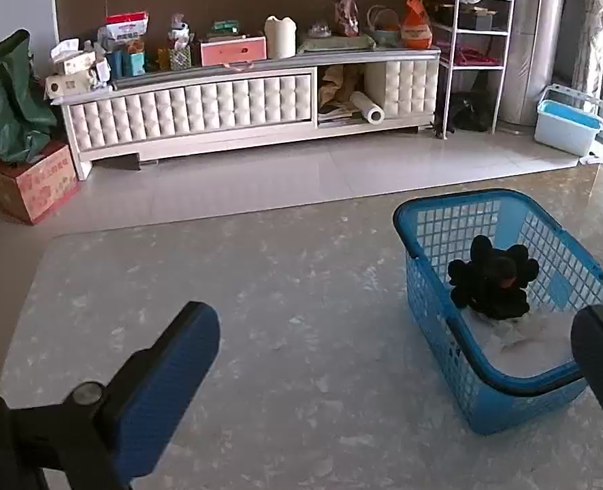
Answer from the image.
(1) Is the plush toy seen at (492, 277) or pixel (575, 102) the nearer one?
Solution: The plush toy seen at (492, 277)
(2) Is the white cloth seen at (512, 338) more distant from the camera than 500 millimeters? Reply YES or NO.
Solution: NO
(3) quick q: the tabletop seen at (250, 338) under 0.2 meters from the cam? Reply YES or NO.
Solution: NO
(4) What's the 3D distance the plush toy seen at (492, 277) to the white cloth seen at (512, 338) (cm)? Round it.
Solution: Approx. 6 centimeters
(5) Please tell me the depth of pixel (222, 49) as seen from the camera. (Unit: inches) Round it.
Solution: Approx. 57 inches
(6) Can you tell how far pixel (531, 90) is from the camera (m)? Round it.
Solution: Approx. 1.71 meters
